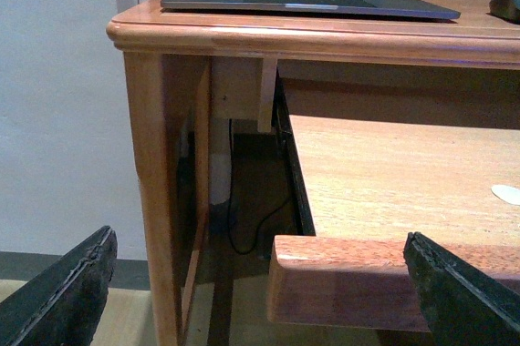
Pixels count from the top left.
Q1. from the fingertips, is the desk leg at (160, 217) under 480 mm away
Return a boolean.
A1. true

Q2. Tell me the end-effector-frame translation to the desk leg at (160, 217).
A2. 92 mm to the left, then 210 mm down, then 281 mm forward

